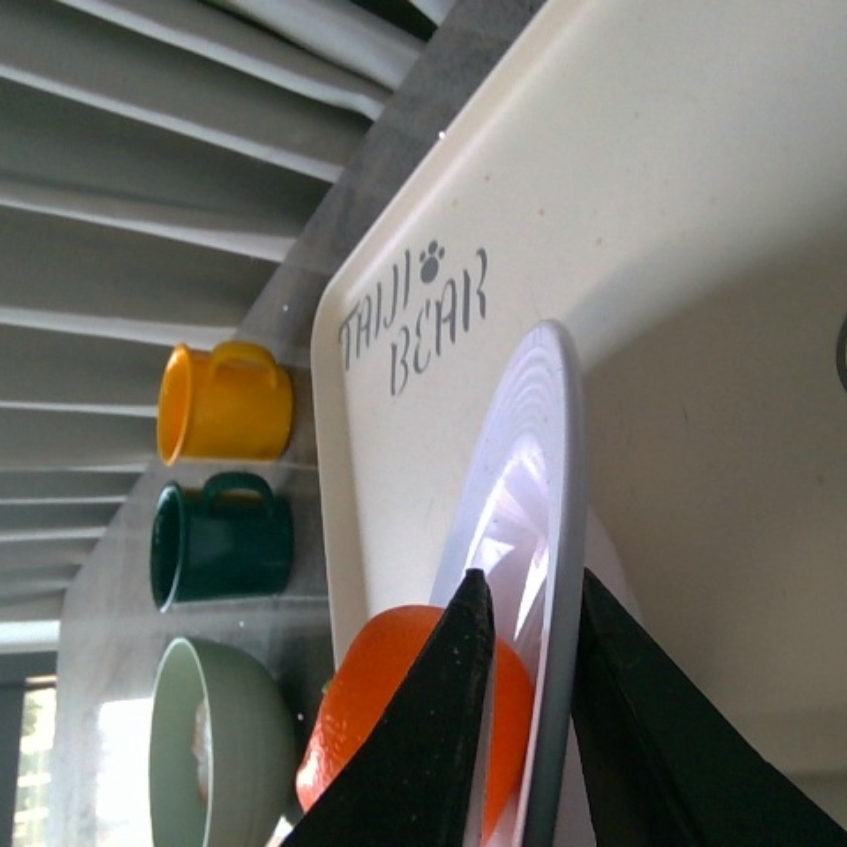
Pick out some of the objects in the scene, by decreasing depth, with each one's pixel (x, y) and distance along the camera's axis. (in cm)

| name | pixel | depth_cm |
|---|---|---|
| yellow mug | [232, 401] | 41.7 |
| dark green mug | [232, 537] | 40.0 |
| light green bowl | [254, 754] | 34.9 |

